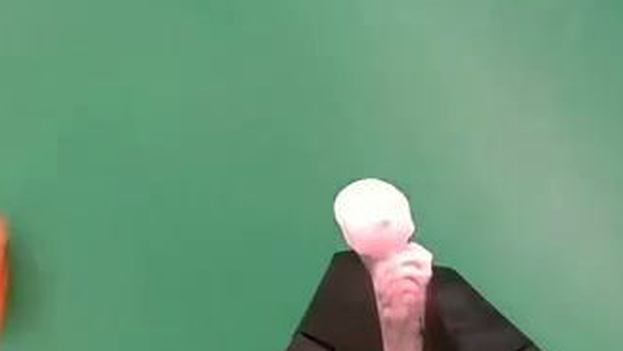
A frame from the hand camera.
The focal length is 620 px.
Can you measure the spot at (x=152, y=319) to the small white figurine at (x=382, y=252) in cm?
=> 12.5 cm.
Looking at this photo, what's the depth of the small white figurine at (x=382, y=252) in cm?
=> 11.0 cm.
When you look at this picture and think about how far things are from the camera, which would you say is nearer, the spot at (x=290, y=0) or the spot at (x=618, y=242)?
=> The spot at (x=618, y=242).
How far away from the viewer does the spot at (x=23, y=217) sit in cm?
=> 23.2 cm.
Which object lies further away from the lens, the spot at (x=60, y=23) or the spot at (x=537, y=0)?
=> The spot at (x=60, y=23).
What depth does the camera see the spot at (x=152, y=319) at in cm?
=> 21.0 cm.
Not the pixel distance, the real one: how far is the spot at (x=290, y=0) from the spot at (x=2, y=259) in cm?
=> 13.9 cm.
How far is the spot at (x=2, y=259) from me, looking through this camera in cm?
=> 22.5 cm.
